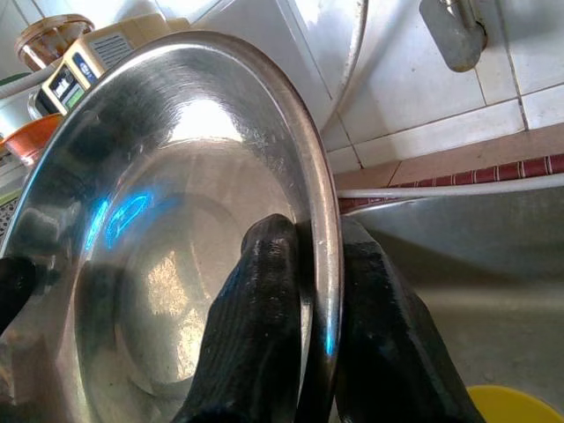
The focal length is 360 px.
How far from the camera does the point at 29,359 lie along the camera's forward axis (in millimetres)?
163

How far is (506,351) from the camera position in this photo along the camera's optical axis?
1.115 ft

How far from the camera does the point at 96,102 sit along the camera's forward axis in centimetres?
15.0

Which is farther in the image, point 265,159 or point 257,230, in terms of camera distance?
point 265,159

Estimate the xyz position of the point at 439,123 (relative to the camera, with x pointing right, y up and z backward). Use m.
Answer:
(0.175, 0.091, -0.395)

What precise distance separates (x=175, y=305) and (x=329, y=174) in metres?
0.10

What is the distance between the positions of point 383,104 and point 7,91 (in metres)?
0.49

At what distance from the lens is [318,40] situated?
1.363 ft

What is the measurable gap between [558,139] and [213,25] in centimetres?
42.2

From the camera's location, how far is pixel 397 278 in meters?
0.07

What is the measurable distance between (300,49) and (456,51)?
0.658ft

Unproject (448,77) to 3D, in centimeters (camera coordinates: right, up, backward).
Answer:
(17.1, 13.2, -36.5)

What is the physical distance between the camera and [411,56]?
371 millimetres

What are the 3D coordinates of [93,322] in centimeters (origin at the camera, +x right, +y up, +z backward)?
(-9.2, -5.7, -17.1)

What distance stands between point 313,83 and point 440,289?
0.29m

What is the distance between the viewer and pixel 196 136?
0.15 meters

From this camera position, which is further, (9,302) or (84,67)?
(84,67)

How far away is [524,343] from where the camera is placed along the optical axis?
33.6 centimetres

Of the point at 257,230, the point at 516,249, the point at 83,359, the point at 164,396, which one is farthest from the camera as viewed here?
the point at 516,249

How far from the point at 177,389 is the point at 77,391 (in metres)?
0.06

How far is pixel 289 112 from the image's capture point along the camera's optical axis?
8.1 cm

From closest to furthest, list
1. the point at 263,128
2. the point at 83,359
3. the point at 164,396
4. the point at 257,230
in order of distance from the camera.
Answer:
the point at 257,230 → the point at 263,128 → the point at 164,396 → the point at 83,359

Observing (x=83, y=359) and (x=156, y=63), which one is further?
(x=83, y=359)
